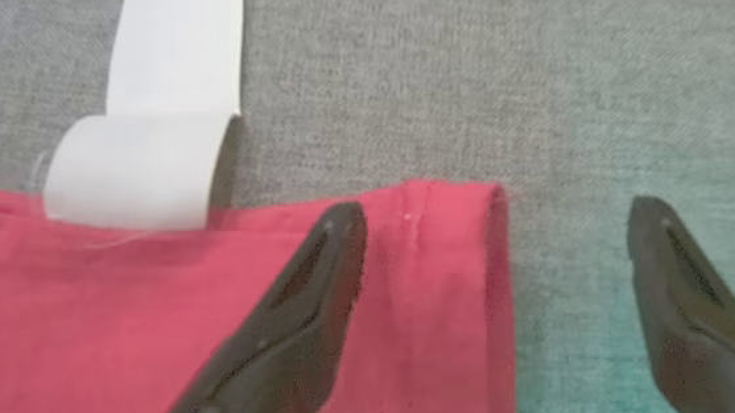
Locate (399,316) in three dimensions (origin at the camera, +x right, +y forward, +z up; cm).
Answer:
(0.5, 11.1, -1.8)

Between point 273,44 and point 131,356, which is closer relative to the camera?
point 131,356

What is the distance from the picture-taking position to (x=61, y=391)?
0.116 metres

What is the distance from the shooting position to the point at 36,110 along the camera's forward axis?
0.448 feet

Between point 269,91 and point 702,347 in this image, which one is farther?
point 269,91

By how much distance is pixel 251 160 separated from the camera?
12.9 cm

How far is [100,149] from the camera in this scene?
4.88 inches

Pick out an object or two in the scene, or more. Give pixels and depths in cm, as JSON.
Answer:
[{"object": "small white tag", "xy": [160, 103], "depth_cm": 13.4}]

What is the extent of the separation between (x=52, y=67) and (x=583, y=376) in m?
0.119

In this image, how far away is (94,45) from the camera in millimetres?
141

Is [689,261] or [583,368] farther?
[583,368]

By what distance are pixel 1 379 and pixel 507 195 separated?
0.296 ft

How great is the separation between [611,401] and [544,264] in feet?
0.086

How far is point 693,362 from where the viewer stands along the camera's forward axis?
7.3cm

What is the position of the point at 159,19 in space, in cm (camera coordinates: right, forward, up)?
(-4.3, 14.1, 3.9)

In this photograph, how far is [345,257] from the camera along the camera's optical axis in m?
0.098

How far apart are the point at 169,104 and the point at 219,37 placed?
1.7cm

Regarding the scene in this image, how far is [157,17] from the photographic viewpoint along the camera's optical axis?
0.141 m
